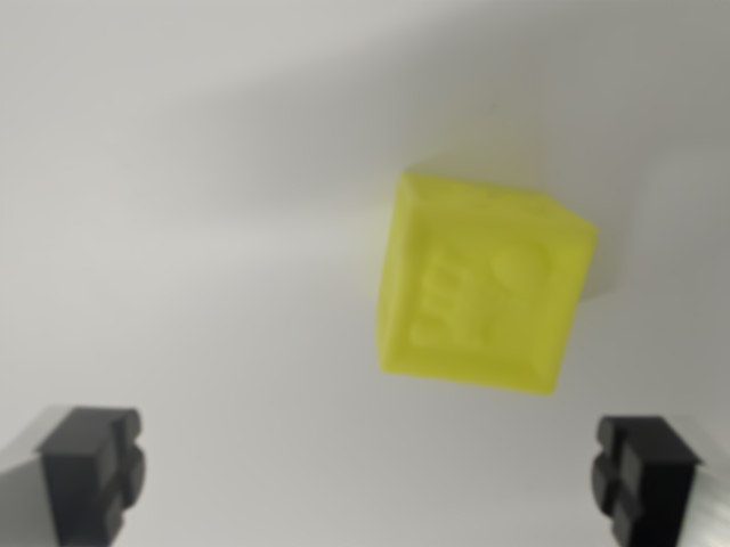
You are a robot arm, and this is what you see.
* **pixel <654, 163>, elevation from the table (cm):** 0
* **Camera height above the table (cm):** 21
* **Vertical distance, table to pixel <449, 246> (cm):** 5
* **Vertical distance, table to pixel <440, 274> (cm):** 5
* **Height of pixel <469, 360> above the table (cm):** 5
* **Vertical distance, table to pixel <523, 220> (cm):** 5
